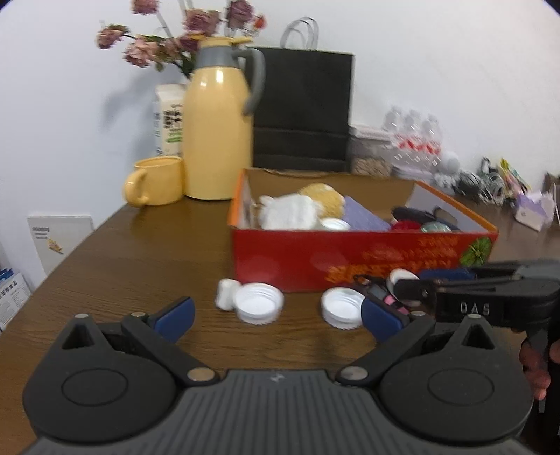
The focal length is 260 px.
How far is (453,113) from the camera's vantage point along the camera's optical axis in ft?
2.062

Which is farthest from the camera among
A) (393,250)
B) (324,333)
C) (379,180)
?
(379,180)

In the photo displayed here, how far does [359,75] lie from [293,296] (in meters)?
0.639

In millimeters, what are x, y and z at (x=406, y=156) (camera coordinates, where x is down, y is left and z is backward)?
(-214, -356, -644)

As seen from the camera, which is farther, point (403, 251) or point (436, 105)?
point (436, 105)

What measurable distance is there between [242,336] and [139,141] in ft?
2.273

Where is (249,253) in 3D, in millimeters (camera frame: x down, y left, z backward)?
(17, 25, -223)

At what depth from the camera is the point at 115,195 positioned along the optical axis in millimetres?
725

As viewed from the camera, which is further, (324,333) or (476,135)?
(476,135)

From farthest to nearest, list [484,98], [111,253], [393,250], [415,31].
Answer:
1. [484,98]
2. [415,31]
3. [111,253]
4. [393,250]

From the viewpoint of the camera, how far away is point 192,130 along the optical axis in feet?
1.382

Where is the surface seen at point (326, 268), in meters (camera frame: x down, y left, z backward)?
(0.032, -0.044, -0.237)

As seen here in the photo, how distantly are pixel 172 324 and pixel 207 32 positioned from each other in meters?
0.523

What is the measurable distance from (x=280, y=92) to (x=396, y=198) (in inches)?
13.42

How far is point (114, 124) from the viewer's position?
627 millimetres

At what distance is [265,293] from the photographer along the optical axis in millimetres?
224

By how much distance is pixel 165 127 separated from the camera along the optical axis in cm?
48.1

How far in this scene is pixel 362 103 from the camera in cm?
63.2

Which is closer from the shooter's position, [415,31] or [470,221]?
[470,221]

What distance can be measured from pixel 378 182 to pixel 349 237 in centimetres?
26.4

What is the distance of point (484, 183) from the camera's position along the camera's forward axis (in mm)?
652

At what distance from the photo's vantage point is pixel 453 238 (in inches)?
9.31

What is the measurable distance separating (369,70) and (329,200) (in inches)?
19.94
